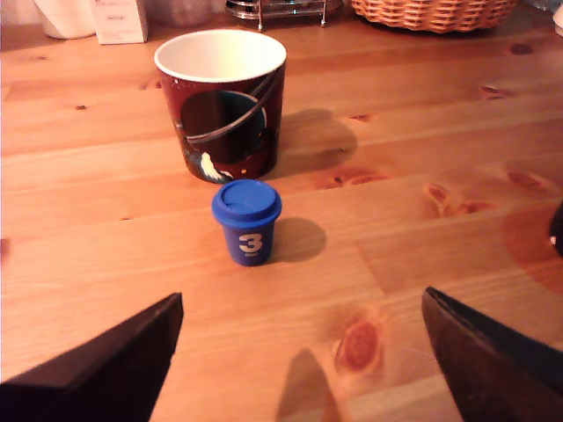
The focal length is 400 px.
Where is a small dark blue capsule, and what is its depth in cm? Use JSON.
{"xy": [246, 221], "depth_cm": 19.7}
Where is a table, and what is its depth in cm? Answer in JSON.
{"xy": [422, 132], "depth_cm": 33.8}
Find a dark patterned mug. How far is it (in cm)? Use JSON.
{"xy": [222, 101], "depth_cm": 23.3}
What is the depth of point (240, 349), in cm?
18.9
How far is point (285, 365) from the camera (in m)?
0.183
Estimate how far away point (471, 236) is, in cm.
24.7
